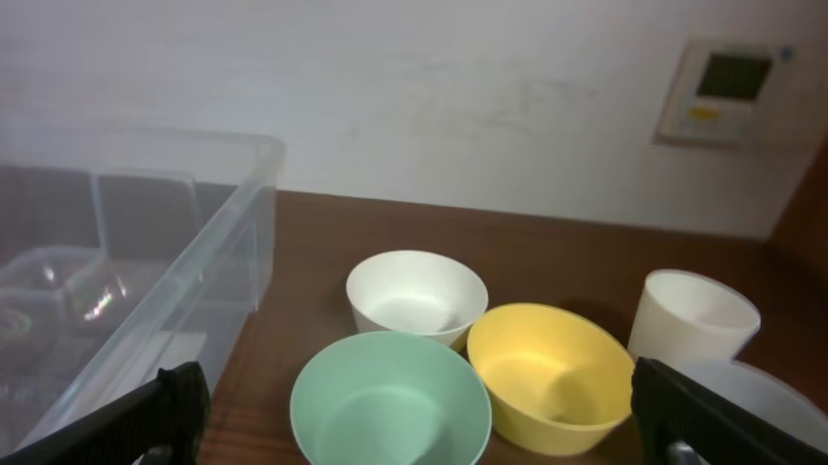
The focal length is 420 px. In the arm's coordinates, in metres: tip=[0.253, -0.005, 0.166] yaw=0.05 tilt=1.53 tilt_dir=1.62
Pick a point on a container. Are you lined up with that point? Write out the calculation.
Container: at (390, 399)
Spot straight below the gripper: below the image
Error right in the image ≈ 0.002 m
Error up in the image ≈ 0.144 m
Image right, in the arm's axes = (cos(yaw), sin(yaw)) = (cos(0.05), sin(0.05)) = (0.999, 0.050)
Image up, in the arm's axes = (-sin(yaw), cos(yaw)) = (-0.050, 0.999)
Move = error right * image right + error up * image up = 0.002 * (0.999, 0.050) + 0.144 * (-0.050, 0.999) = (-0.005, 0.144) m
Target = tip + move = (0.253, -0.005) + (-0.005, 0.144) = (0.248, 0.139) m
Distance to move = sqrt((-0.005)^2 + 0.144^2) = 0.144 m
Lined up (within 0.02 m)? 0.144 >= 0.02, so no
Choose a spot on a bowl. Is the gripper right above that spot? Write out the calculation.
Bowl: at (418, 295)
Spot straight below the gripper: below the image
Error right in the image ≈ 0.024 m
Error up in the image ≈ 0.270 m
Image right, in the arm's axes = (cos(yaw), sin(yaw)) = (cos(0.05), sin(0.05)) = (0.999, 0.050)
Image up, in the arm's axes = (-sin(yaw), cos(yaw)) = (-0.050, 0.999)
Move = error right * image right + error up * image up = 0.024 * (0.999, 0.050) + 0.270 * (-0.050, 0.999) = (0.010, 0.271) m
Target = tip + move = (0.253, -0.005) + (0.010, 0.271) = (0.263, 0.266) m
Distance to move = sqrt(0.010^2 + 0.271^2) = 0.271 m
Lined up (within 0.02 m)? 0.271 >= 0.02, so no
